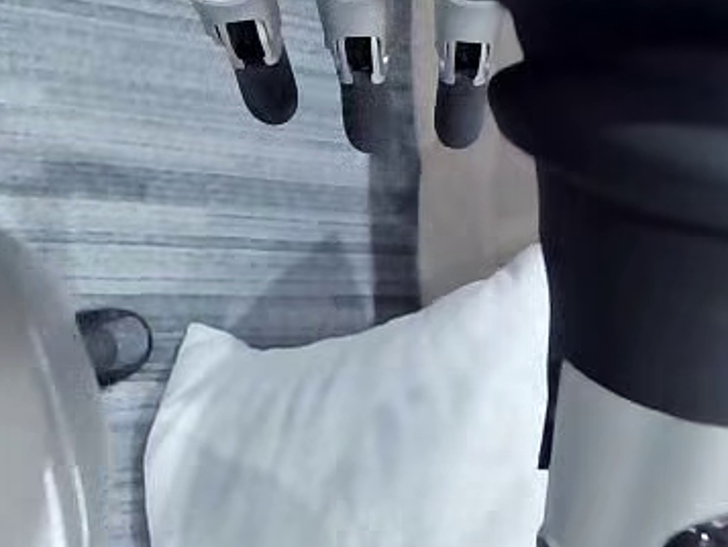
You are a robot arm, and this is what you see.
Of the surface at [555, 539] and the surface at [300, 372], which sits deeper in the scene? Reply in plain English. The surface at [300, 372] is more distant.
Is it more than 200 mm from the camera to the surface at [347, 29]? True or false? false
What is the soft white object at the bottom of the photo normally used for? It is normally used for resting your head on or for cushioning.
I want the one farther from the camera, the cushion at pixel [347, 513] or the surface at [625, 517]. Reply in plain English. Looks like the cushion at pixel [347, 513].
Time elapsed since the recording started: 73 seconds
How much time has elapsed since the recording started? 73 seconds have elapsed since the recording started.
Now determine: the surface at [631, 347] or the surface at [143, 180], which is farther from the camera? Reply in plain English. The surface at [143, 180].
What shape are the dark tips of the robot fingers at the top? Rounded at the ends.
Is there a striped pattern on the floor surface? Yes, it is striped.
